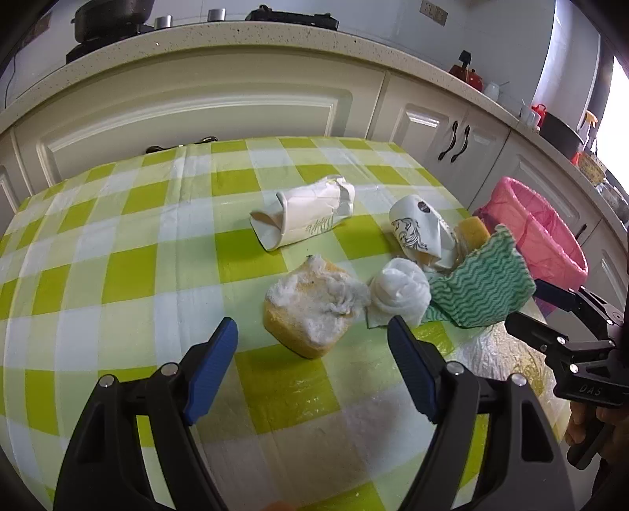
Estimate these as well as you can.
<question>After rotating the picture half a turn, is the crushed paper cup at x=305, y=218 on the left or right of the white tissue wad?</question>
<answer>right</answer>
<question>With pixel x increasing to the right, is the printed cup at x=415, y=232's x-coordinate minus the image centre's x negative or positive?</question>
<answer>positive</answer>
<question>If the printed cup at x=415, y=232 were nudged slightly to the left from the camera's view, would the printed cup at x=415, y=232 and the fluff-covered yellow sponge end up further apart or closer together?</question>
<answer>closer together</answer>
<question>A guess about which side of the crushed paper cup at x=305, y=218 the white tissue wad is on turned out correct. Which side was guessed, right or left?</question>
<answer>right</answer>
